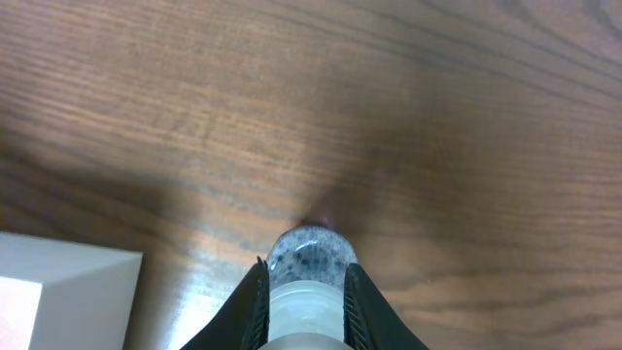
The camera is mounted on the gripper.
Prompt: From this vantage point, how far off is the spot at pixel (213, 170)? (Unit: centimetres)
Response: 23.1 cm

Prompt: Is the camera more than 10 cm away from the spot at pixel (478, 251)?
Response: Yes

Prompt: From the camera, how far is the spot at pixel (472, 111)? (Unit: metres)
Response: 0.252 m

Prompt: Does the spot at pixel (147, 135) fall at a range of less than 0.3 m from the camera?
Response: Yes

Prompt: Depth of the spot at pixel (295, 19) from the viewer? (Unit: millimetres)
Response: 253 mm

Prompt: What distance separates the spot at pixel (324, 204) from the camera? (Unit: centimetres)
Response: 23.3 cm

